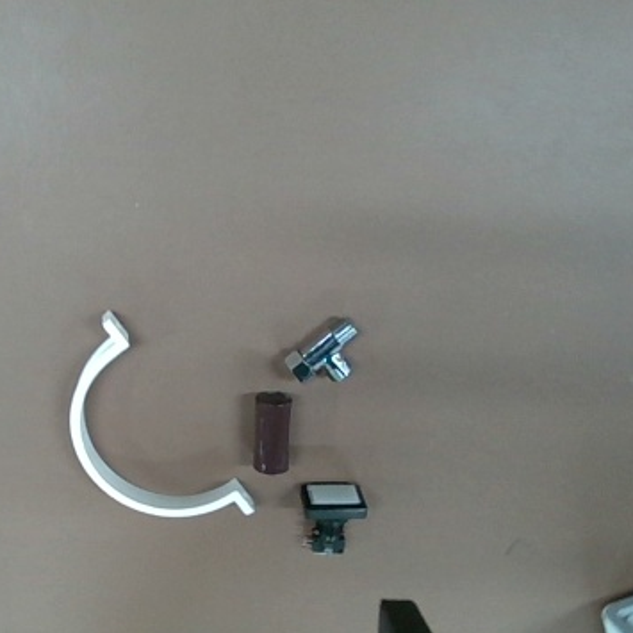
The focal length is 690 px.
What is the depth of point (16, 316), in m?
0.53
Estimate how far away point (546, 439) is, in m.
0.58
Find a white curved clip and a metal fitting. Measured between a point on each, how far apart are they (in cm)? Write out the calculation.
White curved clip: pixel (147, 501), depth ≈ 56.6 cm
Metal fitting: pixel (316, 355), depth ≈ 53.2 cm
Difference across the image ≈ 17.8 cm
Depth difference = 56.6 - 53.2 = 3.4 cm
Total distance = √(difference across the image² + depth difference²) = √(17.8² + 3.4²) = 18.1 cm
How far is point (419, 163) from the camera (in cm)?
50.7
